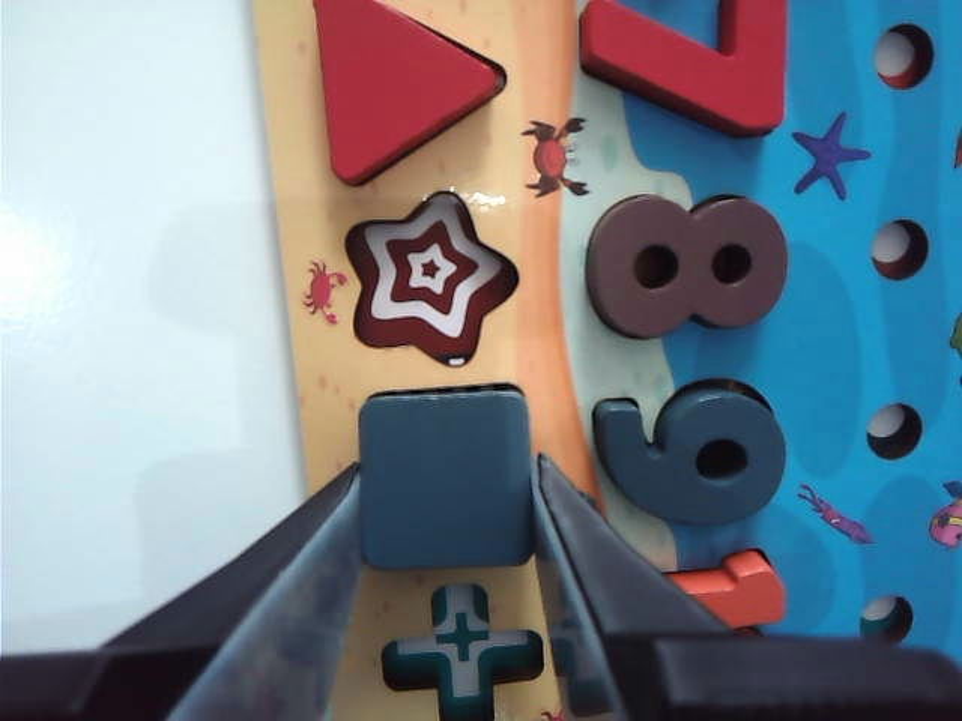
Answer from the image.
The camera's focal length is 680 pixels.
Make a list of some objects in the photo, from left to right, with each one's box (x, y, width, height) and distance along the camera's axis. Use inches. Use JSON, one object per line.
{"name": "colorful wooden puzzle board", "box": [254, 0, 708, 719], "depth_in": 5.7}
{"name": "red triangle block", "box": [314, 0, 191, 185], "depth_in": 4.9}
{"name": "red triangle block", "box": [580, 0, 208, 135], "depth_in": 5.0}
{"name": "brown number eight", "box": [586, 195, 202, 143], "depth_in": 5.3}

